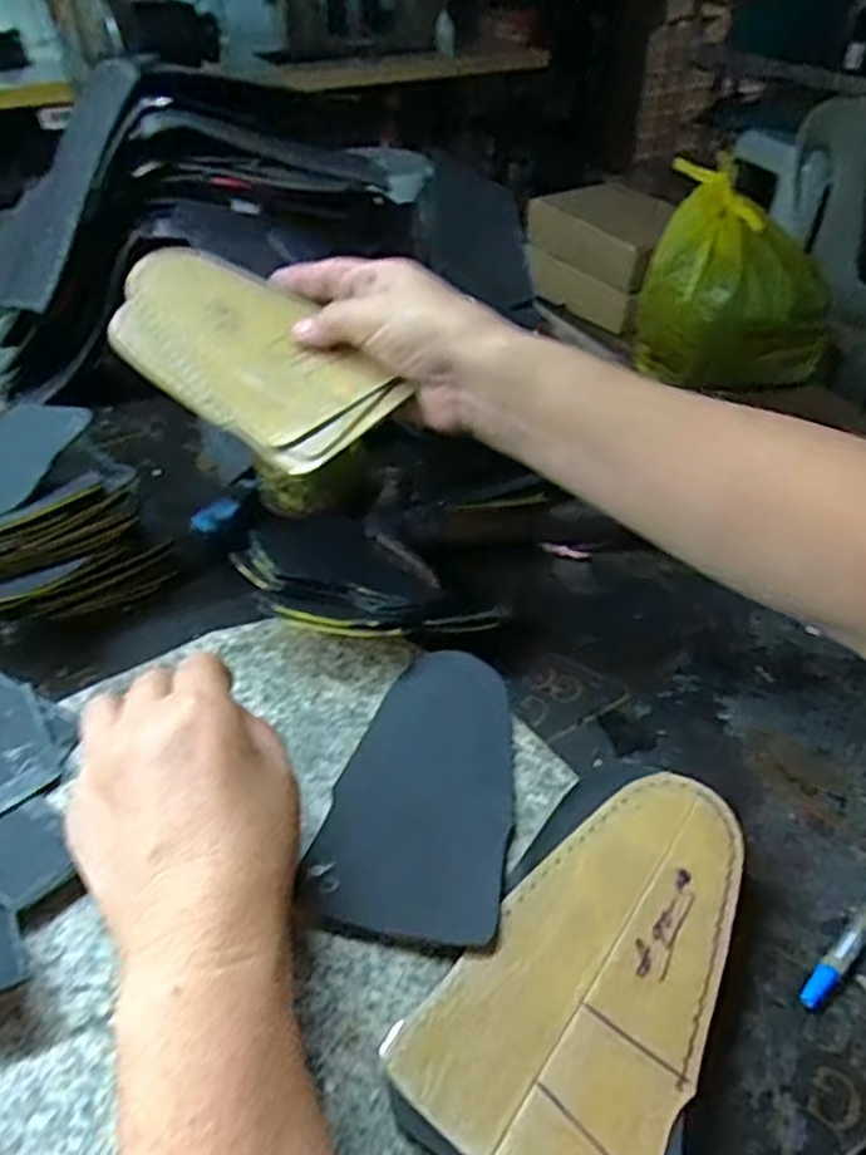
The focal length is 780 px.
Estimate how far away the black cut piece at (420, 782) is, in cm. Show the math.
Endpoints: (428, 652), (426, 949)
Real size ≈ 13.4 cm
Apparent size = √((428 - 426)² + (949 - 652)²) = 297 px
Distance = focal length · real size / apparent size = 780 · 13.4 / 297 = 35.2 cm
